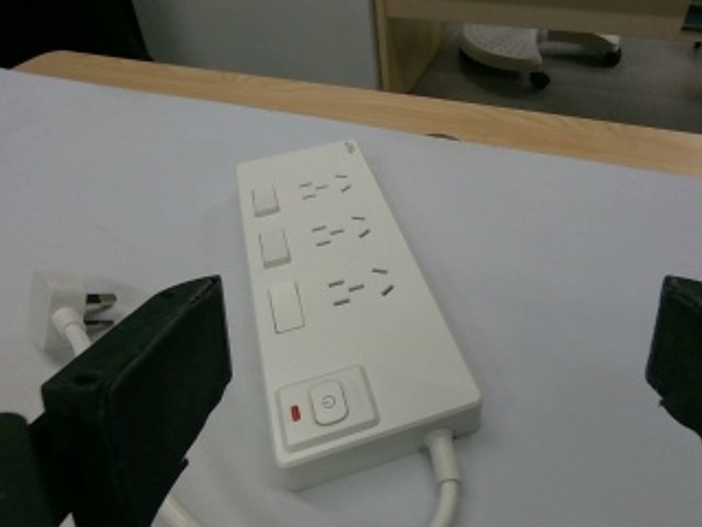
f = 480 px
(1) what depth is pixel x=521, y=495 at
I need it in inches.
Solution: Roughly 7.3 inches.
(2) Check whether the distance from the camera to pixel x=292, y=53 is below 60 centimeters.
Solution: no
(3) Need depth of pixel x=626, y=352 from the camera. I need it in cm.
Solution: Close to 22.1 centimeters.
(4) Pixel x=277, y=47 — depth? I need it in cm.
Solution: Approximately 155.1 centimeters.
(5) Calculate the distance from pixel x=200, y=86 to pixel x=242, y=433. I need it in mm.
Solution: I'd say 421 millimeters.
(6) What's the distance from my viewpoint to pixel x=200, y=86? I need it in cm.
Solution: I'd estimate 52.6 centimeters.
